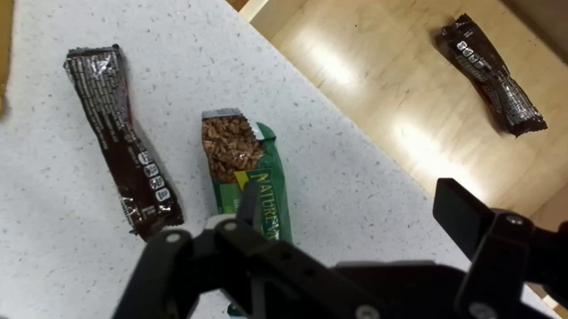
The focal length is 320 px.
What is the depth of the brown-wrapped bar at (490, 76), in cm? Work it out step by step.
Physical span ≈ 13.2 cm
Opposite edges: (453, 23), (528, 131)
Span in pixels = √((528 - 453)² + (131 - 23)²) = 131 px
Depth = focal length × physical span / span in pixels = 320 × 13.2 / 131 = 32.2 cm
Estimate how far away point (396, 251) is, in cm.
21.6
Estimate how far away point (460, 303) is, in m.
0.071
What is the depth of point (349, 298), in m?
0.073
